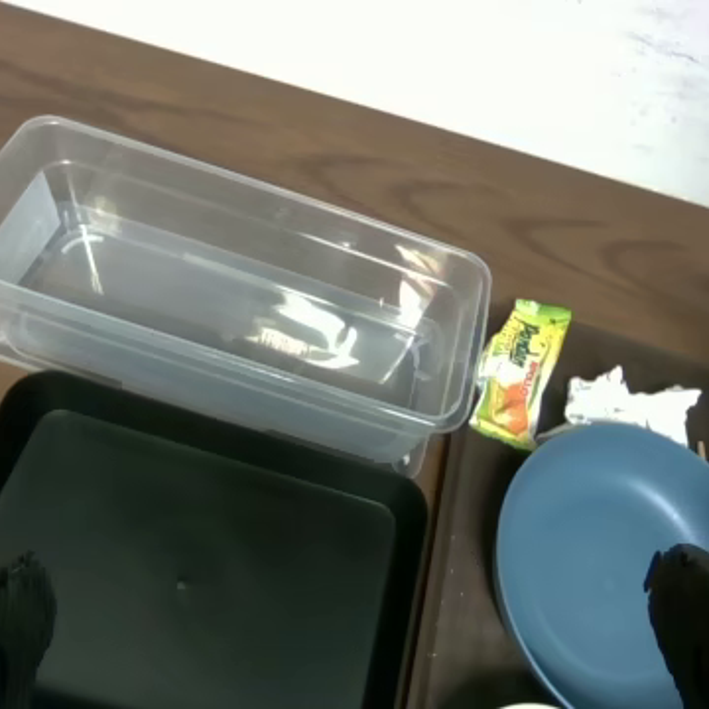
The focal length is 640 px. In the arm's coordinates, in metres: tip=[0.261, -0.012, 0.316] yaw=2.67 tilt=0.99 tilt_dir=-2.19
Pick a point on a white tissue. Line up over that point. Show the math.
White tissue: pixel (599, 400)
Where the gripper would land: (222, 681)
Gap right in the image ≈ 0.263 m
Gap up in the image ≈ 0.194 m
Image right, in the arm's axes = (cos(yaw), sin(yaw)) = (cos(2.67), sin(2.67)) = (-0.891, 0.454)
Image up, in the arm's axes = (-sin(yaw), cos(yaw)) = (-0.454, -0.891)
Move = gap right × image right + gap up × image up = 0.263 × (-0.891, 0.454) + 0.194 × (-0.454, -0.891) = (-0.322, -0.053) m
New position = tip + move = (0.261, -0.012) + (-0.322, -0.053) = (-0.061, -0.065) m
Distance to move = √((-0.322)² + (-0.053)²) = 0.326 m
Lined up to begin with (within 0.02 m)? 0.326 ≥ 0.02, so no
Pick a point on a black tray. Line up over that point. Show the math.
Black tray: pixel (227, 542)
Where the gripper would land: (222, 681)
Gap right in the image ≈ -0.003 m
Gap up in the image ≈ 0.079 m
Image right, in the arm's axes = (cos(yaw), sin(yaw)) = (cos(2.67), sin(2.67)) = (-0.891, 0.454)
Image up, in the arm's axes = (-sin(yaw), cos(yaw)) = (-0.454, -0.891)
Move = gap right × image right + gap up × image up = -0.003 × (-0.891, 0.454) + 0.079 × (-0.454, -0.891) = (-0.033, -0.072) m
New position = tip + move = (0.261, -0.012) + (-0.033, -0.072) = (0.228, -0.084) m
Distance to move = √((-0.033)² + (-0.072)²) = 0.079 m
Lined up to begin with (within 0.02 m)? 0.079 ≥ 0.02, so no
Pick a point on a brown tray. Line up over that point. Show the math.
Brown tray: pixel (471, 676)
Where the gripper would land: (222, 681)
Gap right in the image ≈ 0.152 m
Gap up in the image ≈ 0.005 m
Image right, in the arm's axes = (cos(yaw), sin(yaw)) = (cos(2.67), sin(2.67)) = (-0.891, 0.454)
Image up, in the arm's axes = (-sin(yaw), cos(yaw)) = (-0.454, -0.891)
Move = gap right × image right + gap up × image up = 0.152 × (-0.891, 0.454) + 0.005 × (-0.454, -0.891) = (-0.138, 0.065) m
New position = tip + move = (0.261, -0.012) + (-0.138, 0.065) = (0.123, 0.053) m
Distance to move = √((-0.138)² + 0.065²) = 0.153 m
Lined up to begin with (within 0.02 m)? 0.153 ≥ 0.02, so no
